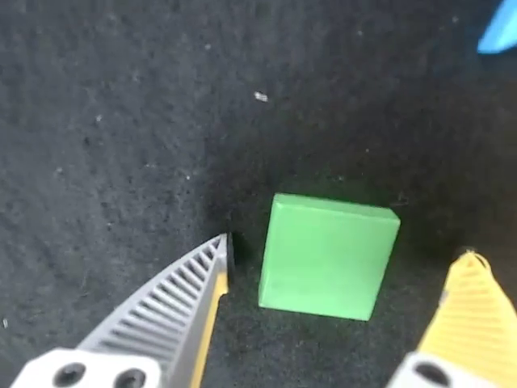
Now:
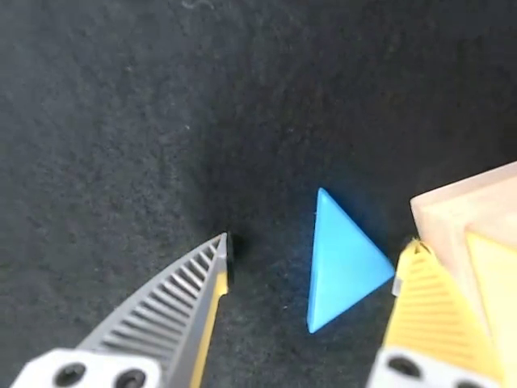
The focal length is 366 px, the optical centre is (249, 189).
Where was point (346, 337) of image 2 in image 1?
[491, 100]
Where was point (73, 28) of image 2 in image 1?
out of view
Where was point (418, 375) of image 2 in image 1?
on the gripper
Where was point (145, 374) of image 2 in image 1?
on the gripper
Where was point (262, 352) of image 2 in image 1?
[384, 90]
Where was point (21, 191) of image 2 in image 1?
out of view
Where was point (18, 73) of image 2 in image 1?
out of view
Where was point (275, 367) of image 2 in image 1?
[387, 117]
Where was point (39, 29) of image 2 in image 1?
out of view
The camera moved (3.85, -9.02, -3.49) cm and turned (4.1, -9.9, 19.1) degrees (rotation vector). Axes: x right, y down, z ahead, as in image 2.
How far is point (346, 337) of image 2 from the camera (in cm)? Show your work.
In image 1: (491, 100)
Lens distortion: small
Corrected for the turn = (491, 100) rotated by (-4.1, 9.9, -19.1) degrees = (540, 24)
Shift in y = 24 - 337 = -313 px
Pixels from centre = 24 - 189 = -165 px
Depth = (focal length × move down - pixels from centre × move ahead) / shift = (366 × (-9.02) - (-165) × (-3.49)) / (-313) = (-3301.32 - 575.85) / (-313) = -3877.17 / (-313) = 12.4 cm
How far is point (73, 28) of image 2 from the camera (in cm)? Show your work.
In image 1: out of view, so can't triangulate
Depth ≈ 10.1 cm
